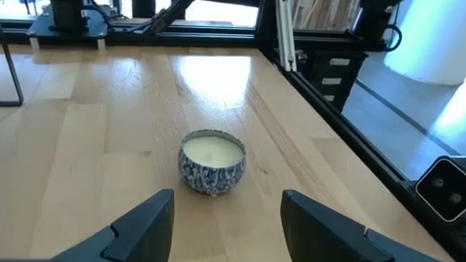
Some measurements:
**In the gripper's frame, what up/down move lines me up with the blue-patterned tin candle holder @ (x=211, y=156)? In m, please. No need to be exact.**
You'd move 0.04 m down.

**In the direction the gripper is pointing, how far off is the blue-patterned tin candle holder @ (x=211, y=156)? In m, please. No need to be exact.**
Something like 0.16 m.

